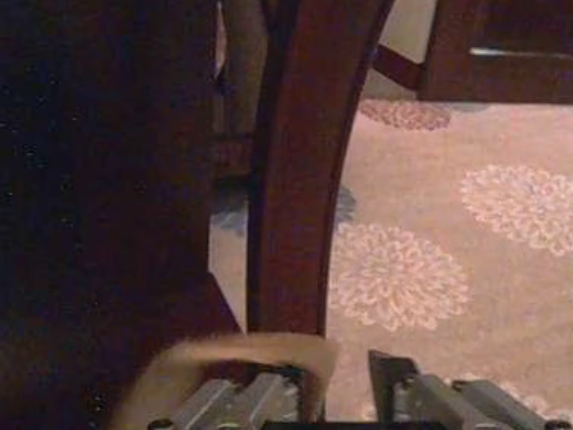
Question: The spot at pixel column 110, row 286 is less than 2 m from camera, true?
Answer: Yes

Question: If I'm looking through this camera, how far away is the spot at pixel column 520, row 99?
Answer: Around 2.030 m

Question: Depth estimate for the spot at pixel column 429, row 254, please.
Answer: Around 1.186 m

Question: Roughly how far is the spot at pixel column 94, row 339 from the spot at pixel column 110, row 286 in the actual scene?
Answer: Around 0.078 m

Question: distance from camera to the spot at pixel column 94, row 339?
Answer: Around 0.787 m

